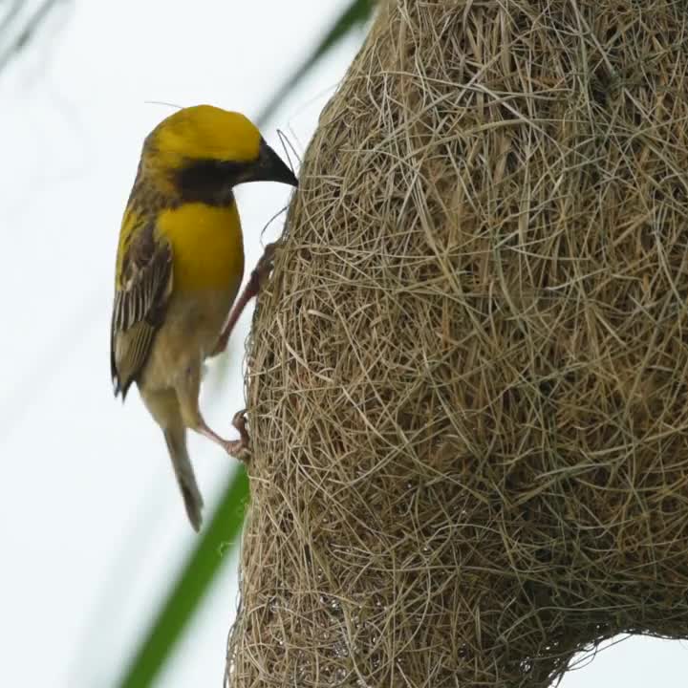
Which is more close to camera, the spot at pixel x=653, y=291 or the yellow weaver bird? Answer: spot at pixel x=653, y=291
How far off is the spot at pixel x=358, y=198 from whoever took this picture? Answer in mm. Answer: 516
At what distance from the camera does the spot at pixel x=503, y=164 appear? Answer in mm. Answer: 498
